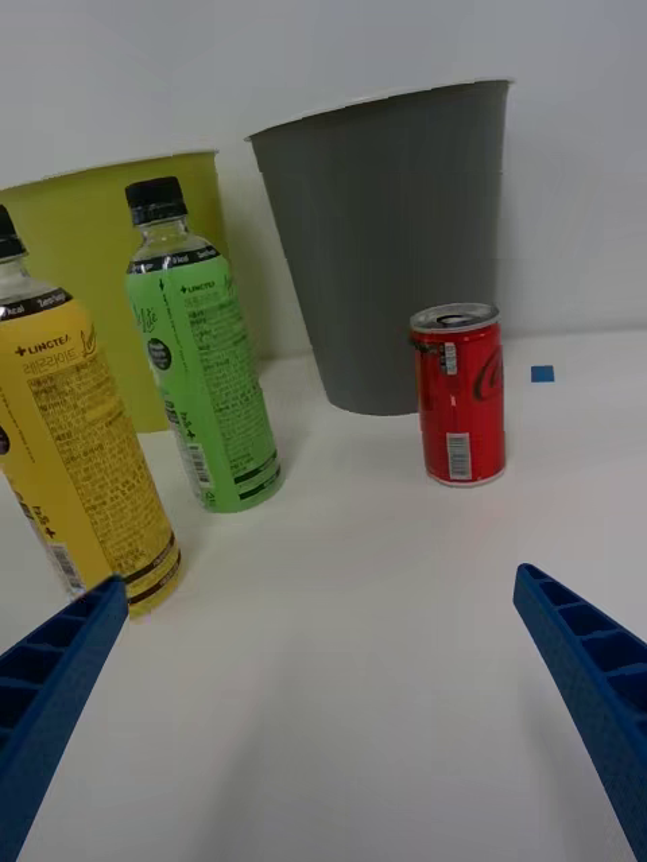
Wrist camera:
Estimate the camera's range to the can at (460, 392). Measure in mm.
About 304 millimetres.
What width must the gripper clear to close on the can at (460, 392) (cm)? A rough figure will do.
About 5 centimetres.
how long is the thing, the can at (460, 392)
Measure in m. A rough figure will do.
About 0.11 metres.
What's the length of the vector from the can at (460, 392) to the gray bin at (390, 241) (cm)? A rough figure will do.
About 14 centimetres.
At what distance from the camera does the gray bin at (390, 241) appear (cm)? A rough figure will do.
About 38 centimetres.
